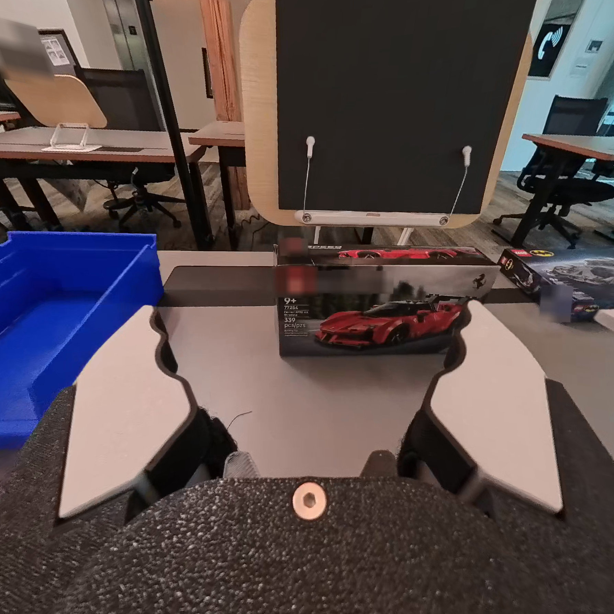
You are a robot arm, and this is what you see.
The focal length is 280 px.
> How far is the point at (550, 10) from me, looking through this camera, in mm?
about 3365 mm
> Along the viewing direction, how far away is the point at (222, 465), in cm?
about 27.5 cm
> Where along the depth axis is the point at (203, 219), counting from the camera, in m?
about 1.955 m
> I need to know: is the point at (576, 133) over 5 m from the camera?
no
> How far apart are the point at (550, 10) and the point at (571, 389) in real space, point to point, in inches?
about 215.1 in
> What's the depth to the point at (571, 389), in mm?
about 359 mm
